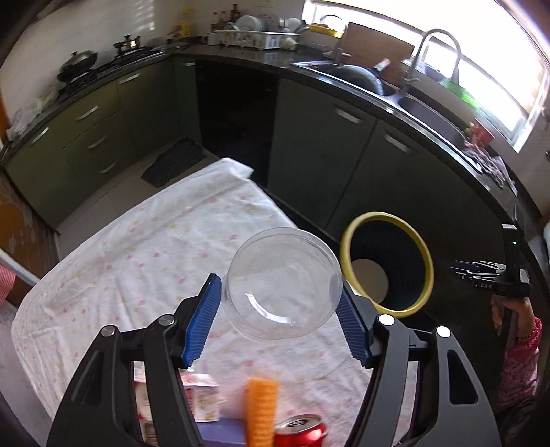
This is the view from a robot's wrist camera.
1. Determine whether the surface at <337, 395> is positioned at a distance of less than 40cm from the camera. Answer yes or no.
yes
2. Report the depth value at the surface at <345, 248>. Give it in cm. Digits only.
36.9
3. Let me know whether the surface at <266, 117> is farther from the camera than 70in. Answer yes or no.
no
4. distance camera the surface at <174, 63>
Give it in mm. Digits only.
937
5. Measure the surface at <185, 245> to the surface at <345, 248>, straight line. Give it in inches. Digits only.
10.8
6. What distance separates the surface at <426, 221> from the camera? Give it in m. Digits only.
0.619
